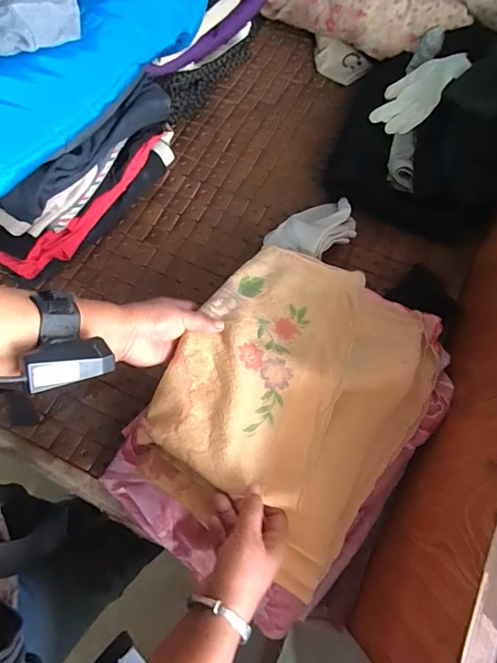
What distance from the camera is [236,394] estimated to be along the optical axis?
1.493 ft

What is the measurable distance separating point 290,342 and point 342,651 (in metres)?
0.443

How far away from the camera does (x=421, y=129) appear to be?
661 mm

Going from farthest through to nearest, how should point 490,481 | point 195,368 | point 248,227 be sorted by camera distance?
point 248,227 → point 195,368 → point 490,481

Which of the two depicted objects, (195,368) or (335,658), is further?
(335,658)

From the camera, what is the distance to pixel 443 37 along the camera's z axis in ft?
2.252

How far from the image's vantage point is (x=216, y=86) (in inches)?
30.65

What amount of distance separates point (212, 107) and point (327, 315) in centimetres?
48.5

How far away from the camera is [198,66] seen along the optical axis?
2.360ft

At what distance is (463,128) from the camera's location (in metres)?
0.592

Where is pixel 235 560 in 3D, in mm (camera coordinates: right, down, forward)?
(-11, 190, 343)

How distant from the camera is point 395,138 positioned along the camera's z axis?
26.64 inches

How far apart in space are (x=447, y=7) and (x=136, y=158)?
558 millimetres

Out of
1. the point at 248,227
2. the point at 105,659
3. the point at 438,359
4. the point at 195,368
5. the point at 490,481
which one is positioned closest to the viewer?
the point at 105,659

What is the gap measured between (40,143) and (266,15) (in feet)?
2.046

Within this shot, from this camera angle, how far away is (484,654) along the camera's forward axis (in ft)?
0.980

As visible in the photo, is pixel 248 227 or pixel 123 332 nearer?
pixel 123 332

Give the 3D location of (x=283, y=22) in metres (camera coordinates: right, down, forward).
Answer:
(0.069, -0.610, 0.813)

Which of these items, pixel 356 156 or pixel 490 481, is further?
pixel 356 156

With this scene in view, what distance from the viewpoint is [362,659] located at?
0.522 m

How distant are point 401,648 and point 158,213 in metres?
0.643

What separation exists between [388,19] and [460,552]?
0.799m

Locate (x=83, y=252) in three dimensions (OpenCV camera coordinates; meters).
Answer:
(-0.265, -0.127, 0.663)
